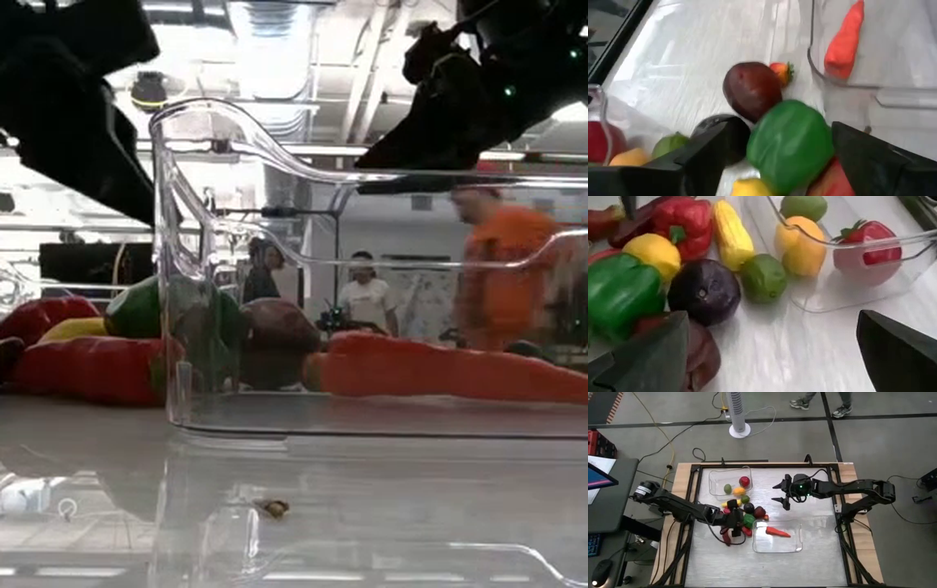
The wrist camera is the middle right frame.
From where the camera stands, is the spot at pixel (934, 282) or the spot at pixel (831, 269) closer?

the spot at pixel (831, 269)

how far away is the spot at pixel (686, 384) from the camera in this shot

~25 cm

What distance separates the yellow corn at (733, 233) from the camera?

~36 cm

